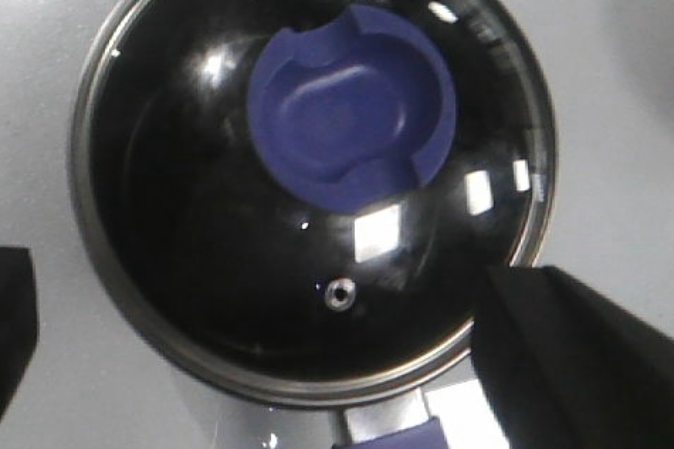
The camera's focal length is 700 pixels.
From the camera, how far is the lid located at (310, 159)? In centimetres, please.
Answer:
19.2 centimetres.
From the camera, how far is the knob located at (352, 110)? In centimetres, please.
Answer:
19.9 centimetres.
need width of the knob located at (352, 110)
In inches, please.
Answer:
2.4 inches.
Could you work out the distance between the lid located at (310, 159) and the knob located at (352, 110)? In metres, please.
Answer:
0.020 metres.
